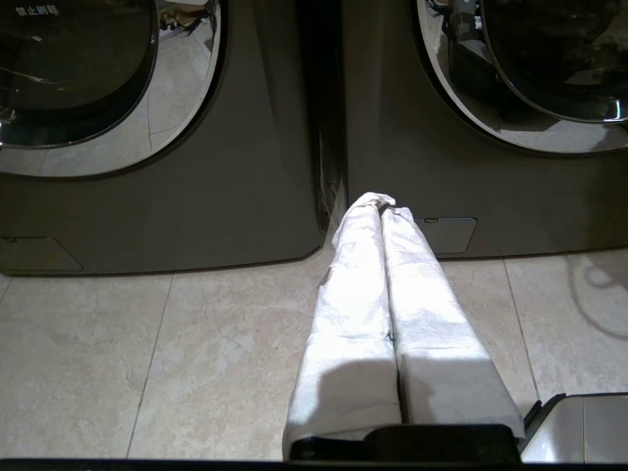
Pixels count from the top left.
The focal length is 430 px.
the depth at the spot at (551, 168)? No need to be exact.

24 in.

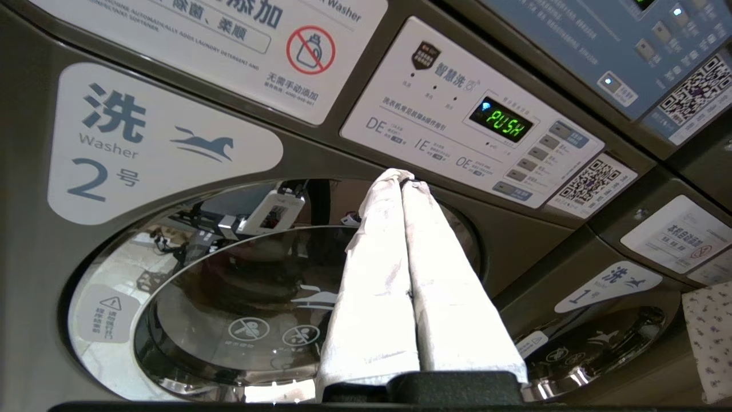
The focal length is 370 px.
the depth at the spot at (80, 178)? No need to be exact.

11 in.

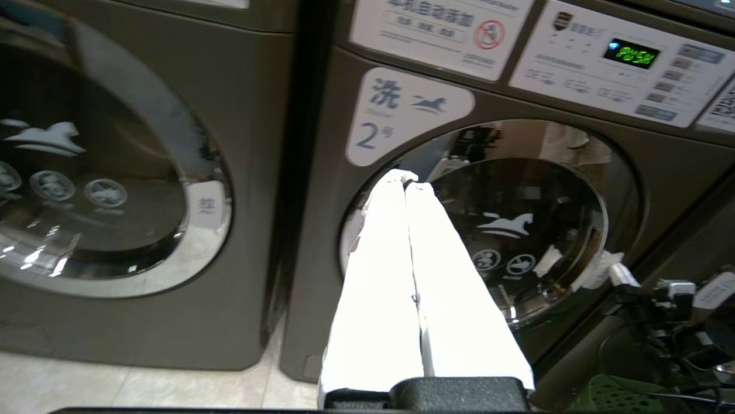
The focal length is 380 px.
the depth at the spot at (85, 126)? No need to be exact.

21 in.

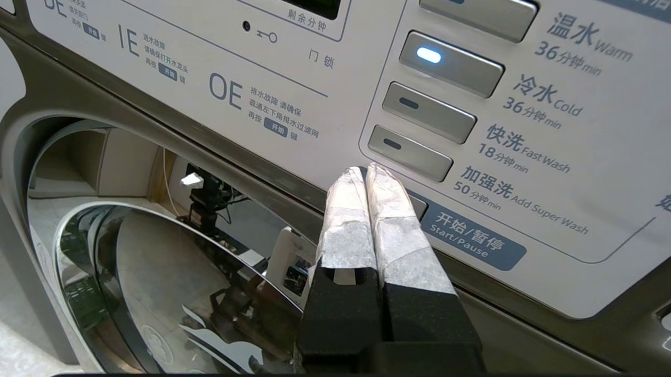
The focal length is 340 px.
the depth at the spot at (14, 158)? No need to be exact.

11 in.

